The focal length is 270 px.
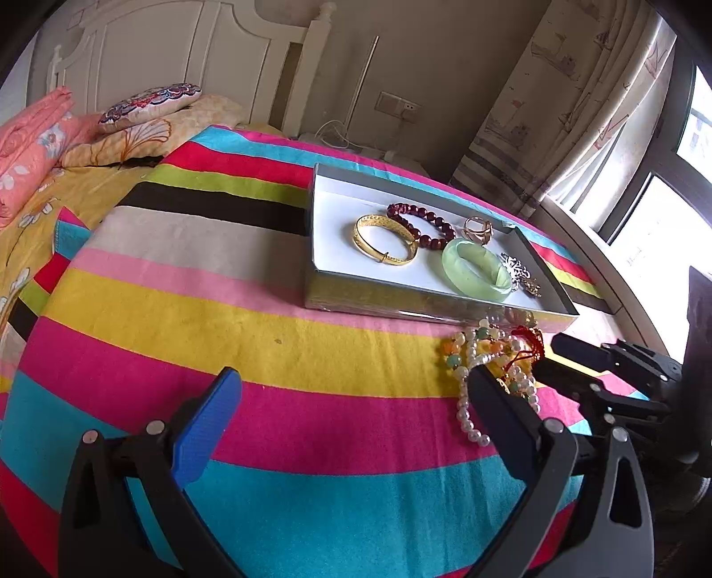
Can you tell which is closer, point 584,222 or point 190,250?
point 190,250

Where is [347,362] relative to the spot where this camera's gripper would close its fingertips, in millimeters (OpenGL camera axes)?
(-4, -5, -23)

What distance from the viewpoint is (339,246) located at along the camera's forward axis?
217 millimetres

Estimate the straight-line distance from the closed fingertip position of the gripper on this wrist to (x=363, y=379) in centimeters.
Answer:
2.3

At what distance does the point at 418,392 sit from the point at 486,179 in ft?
2.861

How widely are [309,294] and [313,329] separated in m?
0.021

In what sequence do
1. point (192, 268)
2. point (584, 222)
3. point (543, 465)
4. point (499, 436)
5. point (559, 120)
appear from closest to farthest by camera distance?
point (543, 465) → point (499, 436) → point (192, 268) → point (559, 120) → point (584, 222)

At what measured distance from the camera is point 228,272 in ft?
0.556

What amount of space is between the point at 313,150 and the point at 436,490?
430 millimetres

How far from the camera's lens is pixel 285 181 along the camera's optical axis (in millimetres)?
280

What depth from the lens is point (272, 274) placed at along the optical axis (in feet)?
0.591

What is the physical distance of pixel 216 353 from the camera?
0.130 m

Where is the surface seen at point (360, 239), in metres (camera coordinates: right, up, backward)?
(0.005, 0.043, -0.219)

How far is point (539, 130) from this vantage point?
0.628 metres

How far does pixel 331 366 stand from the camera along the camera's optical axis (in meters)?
0.148

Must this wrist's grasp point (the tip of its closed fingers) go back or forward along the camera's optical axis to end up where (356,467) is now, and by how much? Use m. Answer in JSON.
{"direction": "back", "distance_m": 0.018}

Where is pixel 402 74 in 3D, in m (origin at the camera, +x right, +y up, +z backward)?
(0.183, 0.841, -0.796)

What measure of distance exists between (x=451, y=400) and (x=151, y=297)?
7.76 inches

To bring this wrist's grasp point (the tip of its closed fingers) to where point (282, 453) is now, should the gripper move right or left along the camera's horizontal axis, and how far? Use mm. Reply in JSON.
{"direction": "left", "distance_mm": 33}

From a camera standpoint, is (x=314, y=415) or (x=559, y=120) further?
(x=559, y=120)

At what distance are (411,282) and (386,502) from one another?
0.161m

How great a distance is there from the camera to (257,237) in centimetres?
20.2

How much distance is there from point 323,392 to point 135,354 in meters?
0.107

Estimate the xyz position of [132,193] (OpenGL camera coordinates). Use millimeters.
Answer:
(-221, 99, -192)

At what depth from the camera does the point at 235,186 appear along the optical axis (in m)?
0.245

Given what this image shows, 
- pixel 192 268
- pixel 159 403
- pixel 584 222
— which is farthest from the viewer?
pixel 584 222

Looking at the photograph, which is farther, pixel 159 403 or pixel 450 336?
pixel 450 336
